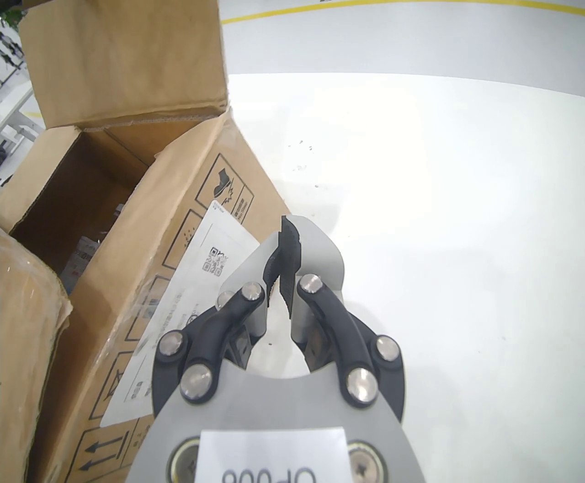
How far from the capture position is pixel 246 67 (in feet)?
5.260

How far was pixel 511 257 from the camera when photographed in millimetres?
182

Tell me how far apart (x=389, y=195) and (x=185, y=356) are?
24.5 centimetres

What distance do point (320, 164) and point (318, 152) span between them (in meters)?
0.022

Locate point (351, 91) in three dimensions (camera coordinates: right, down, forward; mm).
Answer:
(101, -214, 324)

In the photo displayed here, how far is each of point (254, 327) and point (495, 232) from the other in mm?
241

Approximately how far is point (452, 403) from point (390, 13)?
2.075m

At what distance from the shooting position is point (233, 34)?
191.3 centimetres

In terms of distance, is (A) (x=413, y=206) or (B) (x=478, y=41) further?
(B) (x=478, y=41)

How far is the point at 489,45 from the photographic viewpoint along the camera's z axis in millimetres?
993

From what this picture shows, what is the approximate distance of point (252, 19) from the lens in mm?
1921

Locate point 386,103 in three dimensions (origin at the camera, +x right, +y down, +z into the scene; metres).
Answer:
(0.141, -0.180, 0.294)

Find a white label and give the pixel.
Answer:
(197, 283)

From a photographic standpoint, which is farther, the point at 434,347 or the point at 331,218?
the point at 331,218

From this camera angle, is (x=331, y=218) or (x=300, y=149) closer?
(x=331, y=218)

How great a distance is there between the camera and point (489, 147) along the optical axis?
0.224 meters

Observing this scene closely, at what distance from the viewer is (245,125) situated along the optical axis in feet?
1.224

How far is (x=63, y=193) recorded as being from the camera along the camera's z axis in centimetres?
27.1
